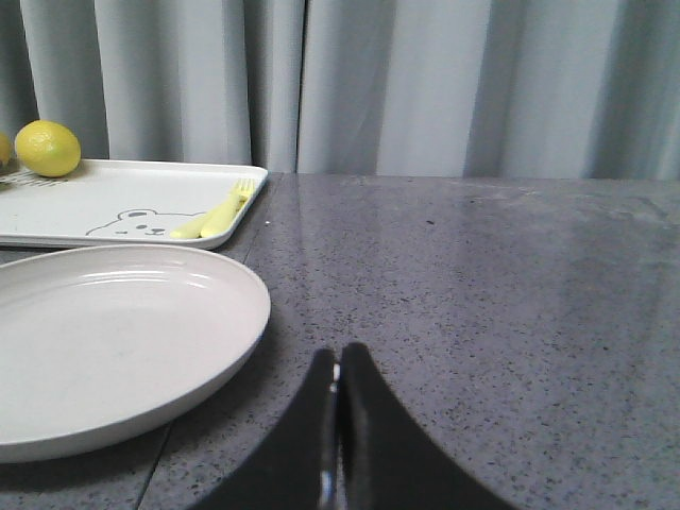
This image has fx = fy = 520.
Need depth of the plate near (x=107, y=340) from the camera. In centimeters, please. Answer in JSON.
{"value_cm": 31.4}
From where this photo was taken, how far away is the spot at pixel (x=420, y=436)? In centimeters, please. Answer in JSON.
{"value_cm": 7.7}
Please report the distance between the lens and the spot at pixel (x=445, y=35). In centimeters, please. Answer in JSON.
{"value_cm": 65.0}
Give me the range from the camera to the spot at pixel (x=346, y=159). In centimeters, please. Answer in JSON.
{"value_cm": 73.0}
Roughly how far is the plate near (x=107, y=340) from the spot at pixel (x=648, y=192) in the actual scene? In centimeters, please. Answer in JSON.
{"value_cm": 64.9}
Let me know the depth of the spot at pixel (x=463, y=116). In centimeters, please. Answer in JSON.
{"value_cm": 69.2}
